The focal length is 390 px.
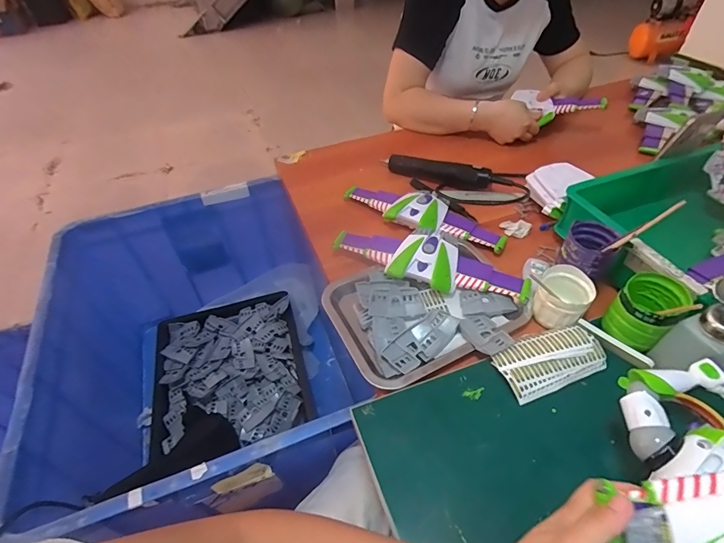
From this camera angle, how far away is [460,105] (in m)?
0.914

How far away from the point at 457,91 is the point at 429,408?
771 millimetres

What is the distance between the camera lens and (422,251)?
0.553 meters

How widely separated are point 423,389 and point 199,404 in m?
0.554

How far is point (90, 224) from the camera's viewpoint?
76.8 centimetres

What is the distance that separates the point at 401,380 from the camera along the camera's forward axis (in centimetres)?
46.5

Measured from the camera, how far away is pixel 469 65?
89.3 centimetres

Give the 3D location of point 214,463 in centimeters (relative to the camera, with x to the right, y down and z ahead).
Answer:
(-17.6, 22.8, 46.3)

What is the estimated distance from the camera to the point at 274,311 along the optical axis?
94.2cm

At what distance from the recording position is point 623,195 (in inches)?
24.37

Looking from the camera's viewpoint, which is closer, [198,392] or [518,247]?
[518,247]

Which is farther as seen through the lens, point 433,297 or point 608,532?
point 433,297

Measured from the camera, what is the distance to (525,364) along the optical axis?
1.480 ft

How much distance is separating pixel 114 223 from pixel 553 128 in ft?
3.175

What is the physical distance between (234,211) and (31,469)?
0.572 m

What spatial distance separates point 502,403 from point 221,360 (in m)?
0.631

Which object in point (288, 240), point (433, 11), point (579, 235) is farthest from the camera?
point (288, 240)

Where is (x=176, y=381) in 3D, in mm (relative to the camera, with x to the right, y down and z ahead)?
(-394, 234, 825)

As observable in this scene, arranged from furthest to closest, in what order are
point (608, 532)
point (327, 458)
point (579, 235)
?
point (327, 458), point (579, 235), point (608, 532)

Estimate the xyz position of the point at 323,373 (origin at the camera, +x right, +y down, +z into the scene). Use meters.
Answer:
(-0.091, 0.241, 0.923)

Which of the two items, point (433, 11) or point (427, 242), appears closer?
point (427, 242)

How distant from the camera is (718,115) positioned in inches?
23.57

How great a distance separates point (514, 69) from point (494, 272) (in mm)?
661
